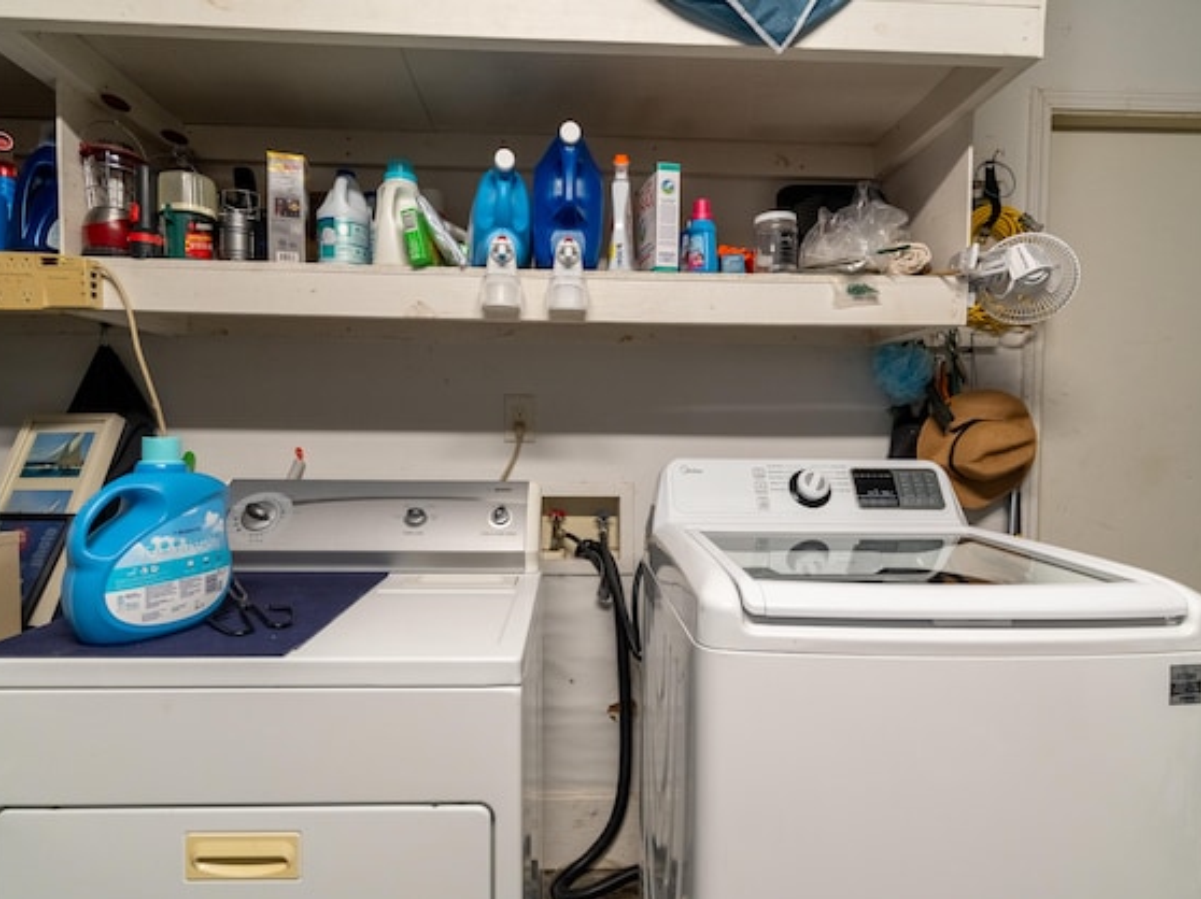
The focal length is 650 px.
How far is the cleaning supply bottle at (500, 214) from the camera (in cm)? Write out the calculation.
Endpoints: (507, 147), (473, 266)
Actual span ≈ 23.5 cm
Span in pixels = √((507 - 473)² + (266 - 147)²) = 124 px
Distance = focal length × actual span / span in pixels = 650 × 23.5 / 124 = 123.2 cm
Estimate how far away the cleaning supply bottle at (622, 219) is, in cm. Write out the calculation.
Endpoints: (624, 153), (620, 270)
Actual span ≈ 22.8 cm
Span in pixels = √((624 - 620)² + (270 - 153)²) = 117 px
Distance = focal length × actual span / span in pixels = 650 × 22.8 / 117 = 126.7 cm
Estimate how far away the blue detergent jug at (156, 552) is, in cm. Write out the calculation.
Endpoints: (145, 437), (145, 641)
Actual span ≈ 27.2 cm
Span in pixels = 641 - 437 = 204 px
Distance = focal length × actual span / span in pixels = 650 × 27.2 / 204 = 86.7 cm
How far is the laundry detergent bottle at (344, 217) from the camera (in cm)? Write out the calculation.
Endpoints: (343, 169), (343, 264)
Actual span ≈ 18.1 cm
Span in pixels = 264 - 169 = 95 px
Distance = focal length × actual span / span in pixels = 650 × 18.1 / 95 = 123.8 cm
